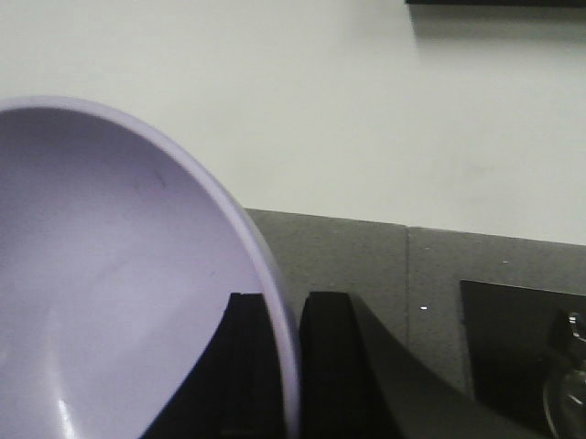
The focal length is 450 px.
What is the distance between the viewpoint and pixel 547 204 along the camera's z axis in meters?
0.598

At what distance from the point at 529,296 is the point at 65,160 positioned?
541 mm

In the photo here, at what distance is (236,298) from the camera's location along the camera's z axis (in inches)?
4.18

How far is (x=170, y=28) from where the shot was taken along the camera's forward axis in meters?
0.576

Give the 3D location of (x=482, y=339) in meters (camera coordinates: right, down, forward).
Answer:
(0.202, 0.142, 0.485)

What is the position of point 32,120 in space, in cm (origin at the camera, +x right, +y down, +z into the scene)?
(-6.7, -2.2, 11.9)

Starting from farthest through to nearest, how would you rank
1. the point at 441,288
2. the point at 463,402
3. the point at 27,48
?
the point at 27,48
the point at 441,288
the point at 463,402

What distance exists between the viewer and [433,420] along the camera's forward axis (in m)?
0.064

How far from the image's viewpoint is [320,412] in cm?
7.3

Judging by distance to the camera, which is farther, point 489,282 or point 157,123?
point 157,123

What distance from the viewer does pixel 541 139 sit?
553 mm

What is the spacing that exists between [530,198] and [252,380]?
61.0 cm

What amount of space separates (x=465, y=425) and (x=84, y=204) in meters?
0.126

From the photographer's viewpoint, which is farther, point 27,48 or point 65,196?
point 27,48

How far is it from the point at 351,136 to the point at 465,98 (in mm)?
146

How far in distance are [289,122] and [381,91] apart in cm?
12.7

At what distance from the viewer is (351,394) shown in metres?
0.077

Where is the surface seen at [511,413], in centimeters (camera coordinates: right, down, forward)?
(19.8, 18.9, 41.6)

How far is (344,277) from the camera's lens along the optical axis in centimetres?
57.7

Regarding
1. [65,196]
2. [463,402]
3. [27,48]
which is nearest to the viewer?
[463,402]

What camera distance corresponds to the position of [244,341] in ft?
0.294

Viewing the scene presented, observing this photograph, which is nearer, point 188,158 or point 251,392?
point 251,392

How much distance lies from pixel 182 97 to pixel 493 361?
497mm
